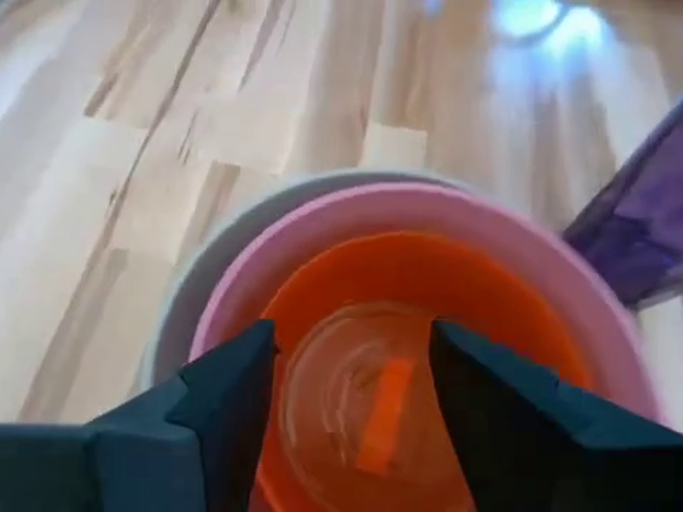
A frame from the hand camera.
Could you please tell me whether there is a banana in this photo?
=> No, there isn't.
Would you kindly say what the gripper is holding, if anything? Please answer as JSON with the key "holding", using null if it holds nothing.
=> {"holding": null}
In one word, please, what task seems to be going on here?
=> Stacking
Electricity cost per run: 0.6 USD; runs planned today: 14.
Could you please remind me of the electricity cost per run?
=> The electricity cost per run is 0.6 USD.
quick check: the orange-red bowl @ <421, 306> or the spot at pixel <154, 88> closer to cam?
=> the orange-red bowl @ <421, 306>
